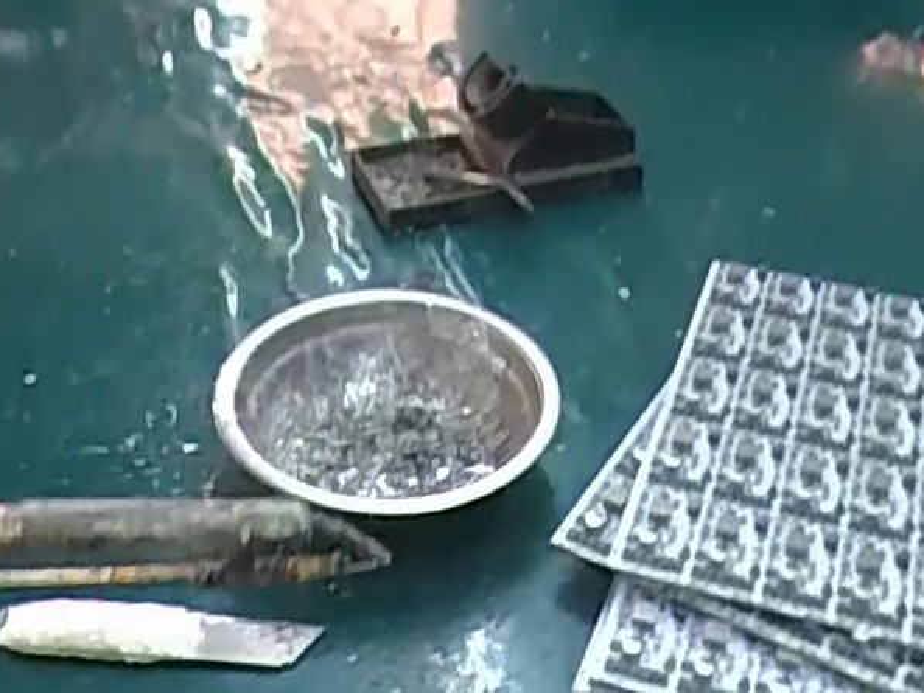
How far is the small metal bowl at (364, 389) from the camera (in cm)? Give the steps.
Endpoints: (210, 402), (560, 402)
Actual size ≈ 13.8 cm
Apparent size = 560 - 210 = 350 px
Focal length ≈ 1180 px
Depth = focal length · actual size / apparent size = 1180 · 13.8 / 350 = 46.5 cm
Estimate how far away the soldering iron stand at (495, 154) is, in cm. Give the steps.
Endpoints: (352, 181), (631, 124)
Actual size ≈ 15.0 cm
Apparent size = √((631 - 352)² + (181 - 124)²) = 285 px
Depth = focal length · actual size / apparent size = 1180 · 15.0 / 285 = 62.1 cm
